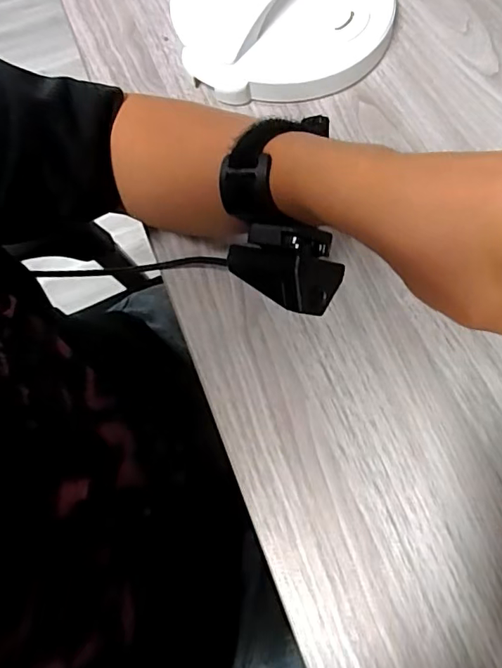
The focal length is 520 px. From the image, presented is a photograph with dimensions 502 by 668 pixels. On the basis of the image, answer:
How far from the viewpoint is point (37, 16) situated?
538 millimetres

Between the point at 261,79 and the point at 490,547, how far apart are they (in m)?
0.356

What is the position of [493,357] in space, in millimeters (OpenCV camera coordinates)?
(168, 13, 351)

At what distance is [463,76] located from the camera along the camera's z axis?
39.5 cm

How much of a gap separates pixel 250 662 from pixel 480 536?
24.0 cm

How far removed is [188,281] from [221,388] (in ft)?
0.261

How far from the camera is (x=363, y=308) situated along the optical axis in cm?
36.5

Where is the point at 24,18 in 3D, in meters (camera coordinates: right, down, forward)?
(-0.255, -0.359, 0.542)

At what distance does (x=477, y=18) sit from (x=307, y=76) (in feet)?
0.618

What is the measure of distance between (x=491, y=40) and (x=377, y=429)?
1.153 feet

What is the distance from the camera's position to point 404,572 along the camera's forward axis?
333 mm

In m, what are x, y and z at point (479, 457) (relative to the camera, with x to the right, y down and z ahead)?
(0.147, 0.072, 0.340)

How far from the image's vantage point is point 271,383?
1.191 ft

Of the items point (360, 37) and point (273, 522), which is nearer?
point (273, 522)

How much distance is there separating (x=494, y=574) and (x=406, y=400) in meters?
0.103

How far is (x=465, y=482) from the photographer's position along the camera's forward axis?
0.339m

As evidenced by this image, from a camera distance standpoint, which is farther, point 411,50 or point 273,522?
point 411,50

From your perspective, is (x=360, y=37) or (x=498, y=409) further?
(x=360, y=37)

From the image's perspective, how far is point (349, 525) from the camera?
34.2cm

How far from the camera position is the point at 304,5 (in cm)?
39.0

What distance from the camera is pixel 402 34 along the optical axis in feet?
1.350
